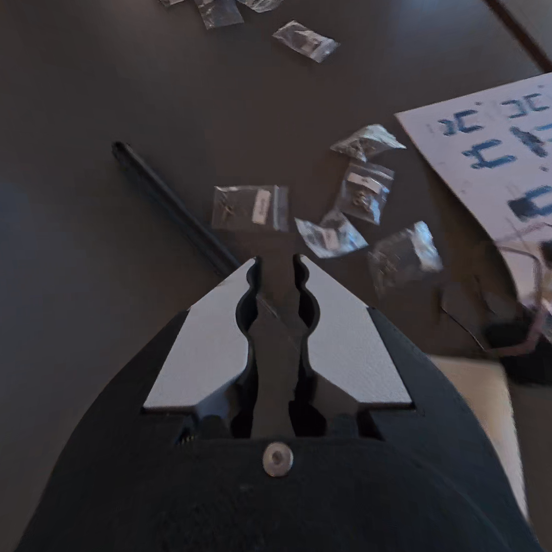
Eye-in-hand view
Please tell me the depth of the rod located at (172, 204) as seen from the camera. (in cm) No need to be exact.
20 cm

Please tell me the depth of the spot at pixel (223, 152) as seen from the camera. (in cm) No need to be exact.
23 cm

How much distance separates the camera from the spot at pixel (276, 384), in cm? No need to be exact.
17 cm

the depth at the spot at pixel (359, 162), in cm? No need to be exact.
23 cm

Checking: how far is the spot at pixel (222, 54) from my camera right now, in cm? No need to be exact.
27 cm

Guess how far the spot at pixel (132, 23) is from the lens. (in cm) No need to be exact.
28 cm

